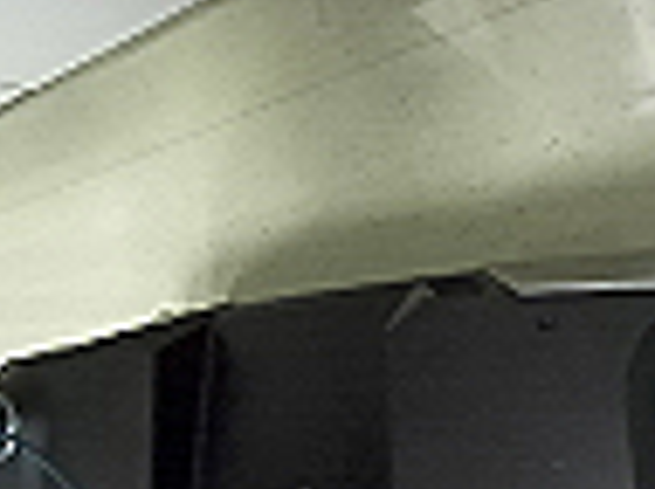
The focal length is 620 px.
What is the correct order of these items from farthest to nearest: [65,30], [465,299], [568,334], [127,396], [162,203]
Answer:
[162,203] > [65,30] > [127,396] > [465,299] > [568,334]

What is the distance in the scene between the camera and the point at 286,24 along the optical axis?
0.739m

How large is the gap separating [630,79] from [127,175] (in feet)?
2.177

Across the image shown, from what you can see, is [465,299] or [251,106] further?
[251,106]

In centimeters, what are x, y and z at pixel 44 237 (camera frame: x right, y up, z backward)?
(-42.2, 1.0, -101.5)

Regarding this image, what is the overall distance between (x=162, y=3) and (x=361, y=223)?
31.3 centimetres

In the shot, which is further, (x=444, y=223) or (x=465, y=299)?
(x=444, y=223)

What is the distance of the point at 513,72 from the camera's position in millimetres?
571

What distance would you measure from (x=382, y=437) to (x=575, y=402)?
0.139 m

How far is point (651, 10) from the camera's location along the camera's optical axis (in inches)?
19.64

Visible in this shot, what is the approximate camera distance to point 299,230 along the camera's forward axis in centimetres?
71.8

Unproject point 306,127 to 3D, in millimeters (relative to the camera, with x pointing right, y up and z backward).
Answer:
(-21, 133, -717)

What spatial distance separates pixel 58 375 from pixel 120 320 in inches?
15.68

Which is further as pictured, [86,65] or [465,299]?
[86,65]

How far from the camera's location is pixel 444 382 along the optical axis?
307 millimetres

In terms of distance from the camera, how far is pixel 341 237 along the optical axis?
0.683m

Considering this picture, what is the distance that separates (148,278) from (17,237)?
31.5cm

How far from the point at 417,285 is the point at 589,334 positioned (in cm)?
14.2

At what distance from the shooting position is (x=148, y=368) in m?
0.456

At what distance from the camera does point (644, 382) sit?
0.806 ft

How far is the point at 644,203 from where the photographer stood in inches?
19.55

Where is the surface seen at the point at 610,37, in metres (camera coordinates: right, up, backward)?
(0.247, 0.183, -0.519)

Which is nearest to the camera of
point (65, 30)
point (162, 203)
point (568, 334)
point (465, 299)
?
point (568, 334)
